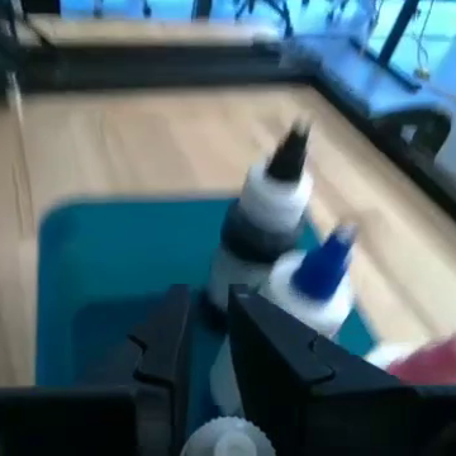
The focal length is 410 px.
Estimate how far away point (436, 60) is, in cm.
289.4
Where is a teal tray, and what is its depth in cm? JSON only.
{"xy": [132, 246], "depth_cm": 21.0}
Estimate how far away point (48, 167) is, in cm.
30.0
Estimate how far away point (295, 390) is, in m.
0.061
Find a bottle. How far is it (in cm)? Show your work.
Pixel: (261, 229)
Edge pixels: (233, 203), (300, 236)
Size in pixels = √((300 − 233)² + (236 − 203)²) = 75 px
Physical size ≈ 3.1 cm
Distance = focal length × physical size ÷ size in pixels = 410 × 3.1 ÷ 75 = 16.9 cm
